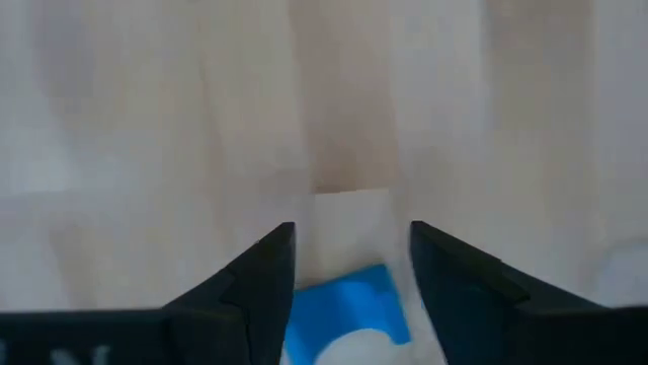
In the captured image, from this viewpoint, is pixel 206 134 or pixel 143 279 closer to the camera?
pixel 206 134

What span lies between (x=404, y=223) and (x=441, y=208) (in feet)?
0.07

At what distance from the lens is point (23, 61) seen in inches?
7.52

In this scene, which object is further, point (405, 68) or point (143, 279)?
point (143, 279)

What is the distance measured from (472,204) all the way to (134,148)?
19.5 centimetres

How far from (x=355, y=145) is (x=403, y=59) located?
1.97 inches

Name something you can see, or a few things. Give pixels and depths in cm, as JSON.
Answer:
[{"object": "bright blue block", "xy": [339, 298], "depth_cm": 18.4}]

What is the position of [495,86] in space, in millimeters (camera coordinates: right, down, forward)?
(87, -48, 165)

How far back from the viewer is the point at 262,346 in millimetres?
66

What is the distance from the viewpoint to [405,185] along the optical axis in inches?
7.03

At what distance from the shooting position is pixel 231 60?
0.18 metres

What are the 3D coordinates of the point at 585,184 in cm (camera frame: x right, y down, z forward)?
(13.6, 0.1, 16.8)

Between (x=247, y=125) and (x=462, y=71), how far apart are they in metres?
0.12

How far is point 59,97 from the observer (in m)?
0.19

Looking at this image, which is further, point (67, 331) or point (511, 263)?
point (511, 263)

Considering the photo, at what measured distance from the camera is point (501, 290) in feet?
0.20

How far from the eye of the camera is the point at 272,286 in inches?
2.79

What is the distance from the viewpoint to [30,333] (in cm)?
3.5
